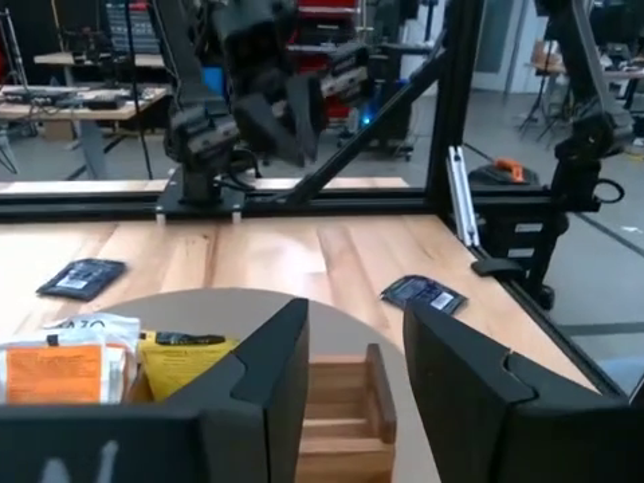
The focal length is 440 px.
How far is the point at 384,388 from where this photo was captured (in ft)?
0.849

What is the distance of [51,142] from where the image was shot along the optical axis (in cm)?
375.3

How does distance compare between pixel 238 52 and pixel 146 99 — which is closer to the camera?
pixel 238 52

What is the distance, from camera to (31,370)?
0.827ft

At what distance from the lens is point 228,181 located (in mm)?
669

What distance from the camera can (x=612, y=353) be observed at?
5.478ft

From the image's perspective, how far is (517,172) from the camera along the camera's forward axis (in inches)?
67.29

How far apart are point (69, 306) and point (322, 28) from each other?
405.1 centimetres

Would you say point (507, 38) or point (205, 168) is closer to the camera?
point (205, 168)

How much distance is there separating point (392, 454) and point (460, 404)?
18.9 centimetres

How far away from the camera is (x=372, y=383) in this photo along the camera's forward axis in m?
0.278

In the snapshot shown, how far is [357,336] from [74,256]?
0.360 meters

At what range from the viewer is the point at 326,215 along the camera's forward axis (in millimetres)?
660

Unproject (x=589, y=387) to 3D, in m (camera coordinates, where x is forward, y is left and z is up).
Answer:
(0.355, -0.220, -0.120)

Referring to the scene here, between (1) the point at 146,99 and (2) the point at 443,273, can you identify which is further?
(1) the point at 146,99

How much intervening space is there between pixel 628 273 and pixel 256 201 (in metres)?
2.369

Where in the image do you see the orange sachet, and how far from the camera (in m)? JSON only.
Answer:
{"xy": [51, 369], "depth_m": 0.254}

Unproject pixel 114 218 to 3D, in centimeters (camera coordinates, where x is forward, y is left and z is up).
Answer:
(62.2, 29.9, 3.4)
